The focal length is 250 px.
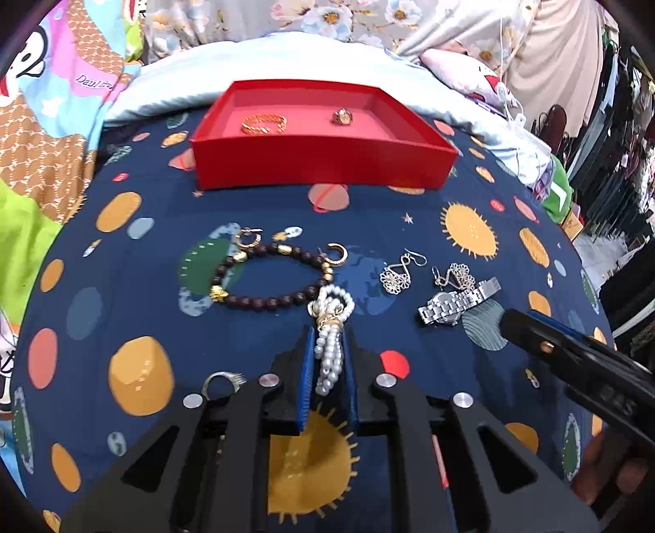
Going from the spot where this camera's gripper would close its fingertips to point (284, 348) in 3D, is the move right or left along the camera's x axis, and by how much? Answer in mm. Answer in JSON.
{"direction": "left", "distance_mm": 23}

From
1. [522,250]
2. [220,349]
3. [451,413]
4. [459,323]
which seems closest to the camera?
[451,413]

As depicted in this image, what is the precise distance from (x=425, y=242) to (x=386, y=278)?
0.186 ft

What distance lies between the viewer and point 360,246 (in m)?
0.18

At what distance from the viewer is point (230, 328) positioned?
132mm

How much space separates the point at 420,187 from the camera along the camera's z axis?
23.6 cm

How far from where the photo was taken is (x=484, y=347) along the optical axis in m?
0.14

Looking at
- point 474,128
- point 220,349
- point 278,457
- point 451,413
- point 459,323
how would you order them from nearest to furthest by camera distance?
point 451,413
point 278,457
point 220,349
point 459,323
point 474,128

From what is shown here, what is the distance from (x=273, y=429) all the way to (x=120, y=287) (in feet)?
0.49

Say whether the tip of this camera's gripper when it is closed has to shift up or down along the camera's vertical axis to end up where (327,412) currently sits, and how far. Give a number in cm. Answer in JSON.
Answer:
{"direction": "down", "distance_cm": 3.9}

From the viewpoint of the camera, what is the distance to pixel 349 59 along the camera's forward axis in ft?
2.18

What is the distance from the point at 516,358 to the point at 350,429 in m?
0.14

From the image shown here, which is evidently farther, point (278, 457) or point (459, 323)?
point (459, 323)

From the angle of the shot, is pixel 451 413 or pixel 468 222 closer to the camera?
pixel 451 413

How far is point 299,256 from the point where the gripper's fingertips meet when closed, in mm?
57

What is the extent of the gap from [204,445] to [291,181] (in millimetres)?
200

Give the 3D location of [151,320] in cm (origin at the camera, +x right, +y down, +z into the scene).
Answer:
(-10.7, 3.3, 12.4)

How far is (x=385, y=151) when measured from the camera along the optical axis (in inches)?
7.69

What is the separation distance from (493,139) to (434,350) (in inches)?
22.31

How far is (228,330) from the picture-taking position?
0.13 m

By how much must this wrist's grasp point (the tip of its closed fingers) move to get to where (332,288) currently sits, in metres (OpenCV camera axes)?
(0.003, -0.022, 0.020)

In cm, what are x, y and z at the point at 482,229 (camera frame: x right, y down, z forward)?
(15.7, -3.8, 21.9)

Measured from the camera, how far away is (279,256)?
16.7 centimetres

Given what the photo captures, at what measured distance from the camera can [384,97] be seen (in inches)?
12.82

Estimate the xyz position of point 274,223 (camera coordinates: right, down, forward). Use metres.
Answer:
(-0.040, -0.032, 0.184)

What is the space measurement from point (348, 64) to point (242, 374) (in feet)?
2.59

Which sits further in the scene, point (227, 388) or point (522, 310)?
point (522, 310)
